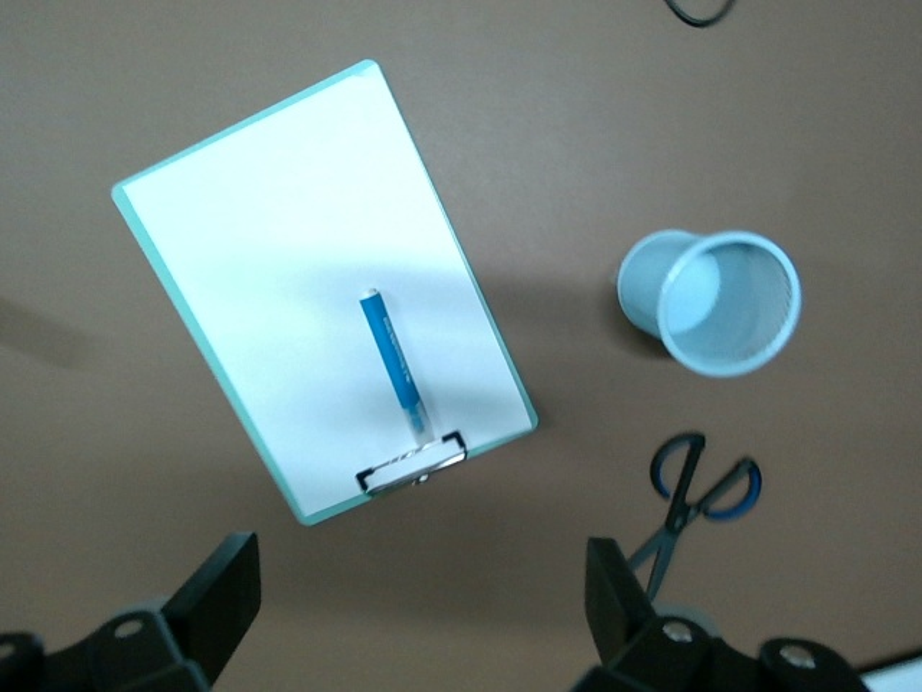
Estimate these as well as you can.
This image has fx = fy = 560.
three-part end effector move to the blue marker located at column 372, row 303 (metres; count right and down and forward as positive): (-0.06, -0.06, 0.27)
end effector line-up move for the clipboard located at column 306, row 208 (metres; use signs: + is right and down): (-0.11, -0.14)
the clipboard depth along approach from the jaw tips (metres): 0.28
